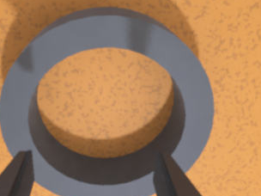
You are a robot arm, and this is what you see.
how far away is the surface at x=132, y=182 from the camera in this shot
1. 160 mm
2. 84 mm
1.
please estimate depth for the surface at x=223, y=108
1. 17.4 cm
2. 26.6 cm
1.
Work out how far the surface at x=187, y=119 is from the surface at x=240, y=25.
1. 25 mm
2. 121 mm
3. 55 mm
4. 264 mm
3.
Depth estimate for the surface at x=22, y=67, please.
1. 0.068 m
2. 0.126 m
2.
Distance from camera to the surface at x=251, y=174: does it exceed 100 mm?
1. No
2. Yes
2.
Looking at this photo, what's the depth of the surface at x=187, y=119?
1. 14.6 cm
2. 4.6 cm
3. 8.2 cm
1.
